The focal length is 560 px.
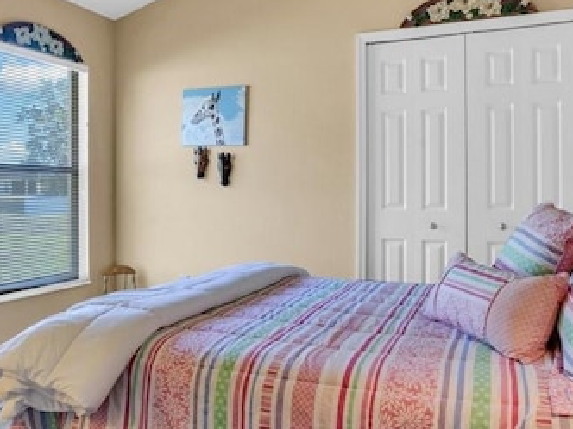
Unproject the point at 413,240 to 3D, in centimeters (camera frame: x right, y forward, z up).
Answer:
(80, 366, -16)

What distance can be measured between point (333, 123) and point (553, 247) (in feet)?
6.84

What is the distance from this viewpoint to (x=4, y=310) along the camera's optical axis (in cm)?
361

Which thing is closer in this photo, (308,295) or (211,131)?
(308,295)

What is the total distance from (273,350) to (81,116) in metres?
3.13

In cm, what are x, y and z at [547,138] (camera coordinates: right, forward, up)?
(152, 332, 45)

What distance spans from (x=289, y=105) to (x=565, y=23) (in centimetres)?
175

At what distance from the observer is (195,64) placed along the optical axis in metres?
4.14

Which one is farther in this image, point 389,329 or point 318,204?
point 318,204

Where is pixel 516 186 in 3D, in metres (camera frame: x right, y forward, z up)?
(1.36, 3.39, 0.17)

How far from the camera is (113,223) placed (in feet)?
14.8

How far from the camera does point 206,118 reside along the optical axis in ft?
13.5

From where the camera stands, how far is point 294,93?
3.87m

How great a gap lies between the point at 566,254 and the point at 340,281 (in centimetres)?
117

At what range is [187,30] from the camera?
4.15 metres

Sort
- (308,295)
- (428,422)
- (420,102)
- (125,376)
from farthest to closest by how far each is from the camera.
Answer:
(420,102) → (308,295) → (125,376) → (428,422)

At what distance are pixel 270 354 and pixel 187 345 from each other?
0.88ft

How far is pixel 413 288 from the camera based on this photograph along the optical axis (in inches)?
103

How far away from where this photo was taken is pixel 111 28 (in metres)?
4.39

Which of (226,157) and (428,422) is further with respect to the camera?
(226,157)

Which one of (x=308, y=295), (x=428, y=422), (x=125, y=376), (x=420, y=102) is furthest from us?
(x=420, y=102)

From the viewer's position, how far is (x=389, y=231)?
3711 mm

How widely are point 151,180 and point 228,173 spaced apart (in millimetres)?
701
